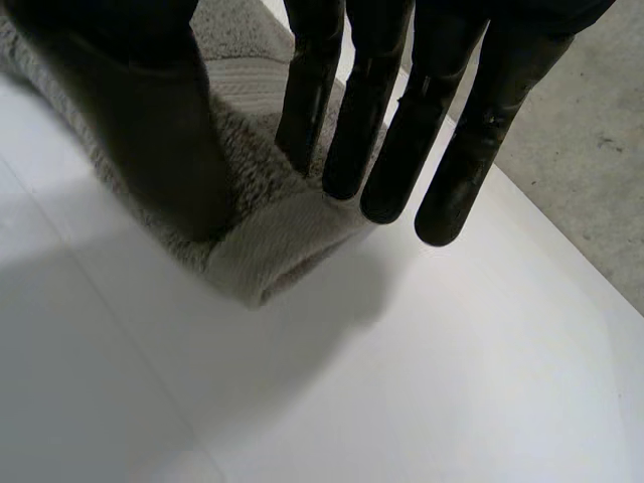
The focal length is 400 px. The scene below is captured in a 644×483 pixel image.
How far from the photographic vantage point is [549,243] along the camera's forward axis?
0.43 metres

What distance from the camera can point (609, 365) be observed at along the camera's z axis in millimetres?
288

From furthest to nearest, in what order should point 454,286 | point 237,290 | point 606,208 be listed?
point 606,208 → point 454,286 → point 237,290

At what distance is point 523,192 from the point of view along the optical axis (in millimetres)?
530

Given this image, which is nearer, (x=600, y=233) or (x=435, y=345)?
(x=435, y=345)

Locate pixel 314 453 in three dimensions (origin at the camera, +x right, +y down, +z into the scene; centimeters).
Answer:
(-0.1, 5.7, 10.4)

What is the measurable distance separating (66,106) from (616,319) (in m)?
0.48

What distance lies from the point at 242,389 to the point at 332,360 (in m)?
0.04

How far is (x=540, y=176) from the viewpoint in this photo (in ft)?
1.70

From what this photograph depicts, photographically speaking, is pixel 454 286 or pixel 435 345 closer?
pixel 435 345

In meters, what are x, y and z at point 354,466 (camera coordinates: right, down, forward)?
(0.010, 0.063, 0.109)

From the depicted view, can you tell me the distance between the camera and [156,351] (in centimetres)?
9.5

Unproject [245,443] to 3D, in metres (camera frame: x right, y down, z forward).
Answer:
(-0.018, 0.049, 0.095)

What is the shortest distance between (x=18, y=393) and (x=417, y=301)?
14.7cm

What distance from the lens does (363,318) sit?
150mm

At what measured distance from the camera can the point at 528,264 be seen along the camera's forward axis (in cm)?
32.6

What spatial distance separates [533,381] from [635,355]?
0.23 meters

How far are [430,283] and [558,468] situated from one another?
0.310 ft

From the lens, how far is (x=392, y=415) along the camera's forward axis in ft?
0.42

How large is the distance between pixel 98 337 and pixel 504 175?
538 mm

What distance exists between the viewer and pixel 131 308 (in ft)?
0.32

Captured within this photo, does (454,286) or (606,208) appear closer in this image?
(454,286)

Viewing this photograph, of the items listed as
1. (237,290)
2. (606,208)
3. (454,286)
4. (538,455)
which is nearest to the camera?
(237,290)
